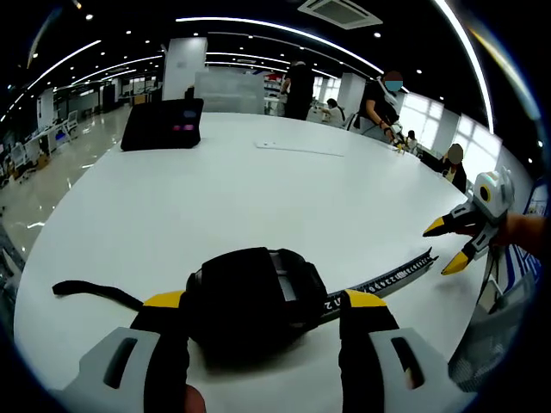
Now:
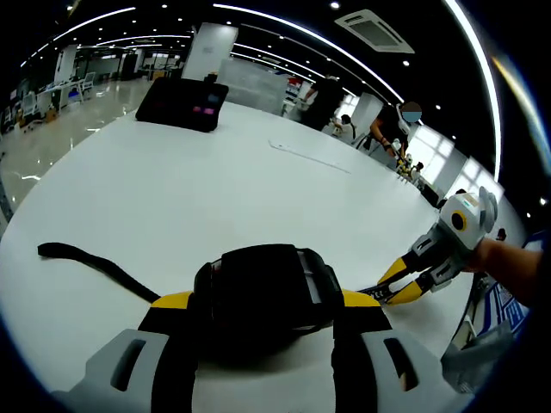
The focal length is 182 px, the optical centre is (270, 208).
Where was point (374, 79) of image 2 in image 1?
[350, 57]
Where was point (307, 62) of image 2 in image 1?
[282, 55]
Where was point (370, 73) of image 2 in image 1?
[345, 52]
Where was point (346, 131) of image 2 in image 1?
[334, 114]
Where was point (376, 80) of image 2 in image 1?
[353, 58]
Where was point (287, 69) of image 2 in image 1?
[264, 66]
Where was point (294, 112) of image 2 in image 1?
[279, 107]
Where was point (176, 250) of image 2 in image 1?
[174, 269]
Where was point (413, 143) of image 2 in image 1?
[403, 112]
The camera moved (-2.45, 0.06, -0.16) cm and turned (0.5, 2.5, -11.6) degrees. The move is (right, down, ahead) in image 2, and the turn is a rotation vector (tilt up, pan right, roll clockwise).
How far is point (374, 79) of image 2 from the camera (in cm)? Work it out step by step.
In image 1: (350, 57)
Lens distortion: too large to triangulate
Depth ≈ 373.9 cm
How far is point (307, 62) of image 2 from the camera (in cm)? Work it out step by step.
In image 1: (282, 55)
Lens distortion: too large to triangulate
Depth ≈ 460.4 cm
